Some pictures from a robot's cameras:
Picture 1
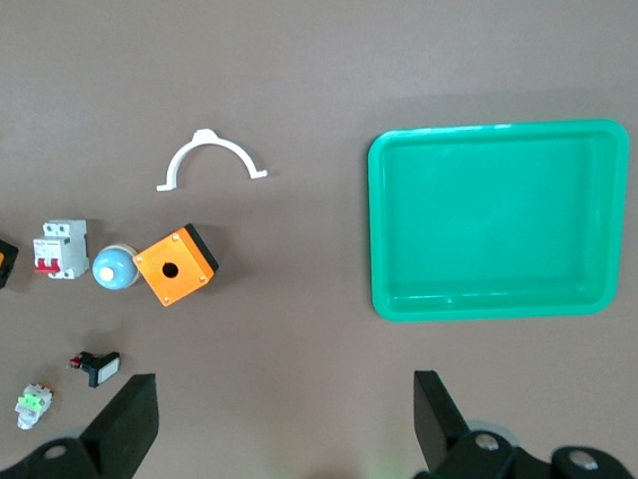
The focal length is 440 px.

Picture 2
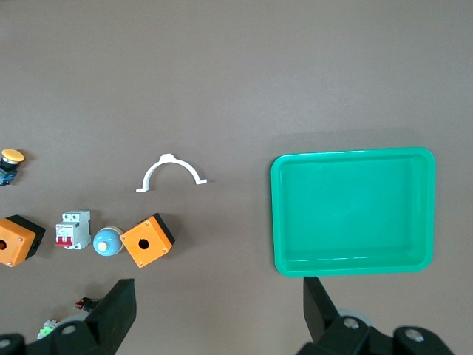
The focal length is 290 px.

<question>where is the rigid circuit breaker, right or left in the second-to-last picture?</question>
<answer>Left</answer>
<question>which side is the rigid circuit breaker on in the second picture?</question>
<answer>Left</answer>
